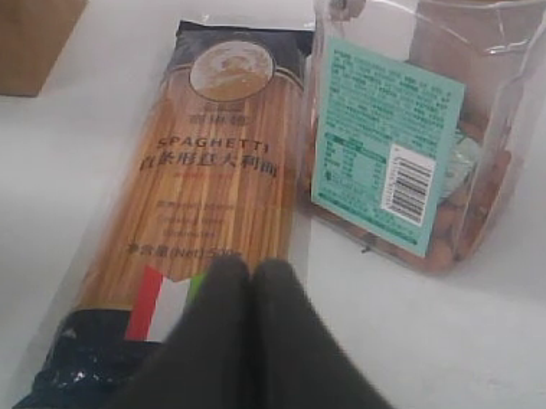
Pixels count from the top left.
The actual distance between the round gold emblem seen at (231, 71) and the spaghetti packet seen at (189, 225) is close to 132 millimetres.
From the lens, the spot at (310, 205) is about 378 millimetres away.
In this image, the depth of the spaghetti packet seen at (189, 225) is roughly 332 millimetres.
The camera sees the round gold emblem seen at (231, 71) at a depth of 427 millimetres.
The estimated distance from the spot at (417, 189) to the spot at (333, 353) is 242 millimetres.
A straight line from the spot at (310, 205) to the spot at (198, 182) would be 63 millimetres long.
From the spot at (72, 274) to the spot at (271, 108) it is 142 millimetres.
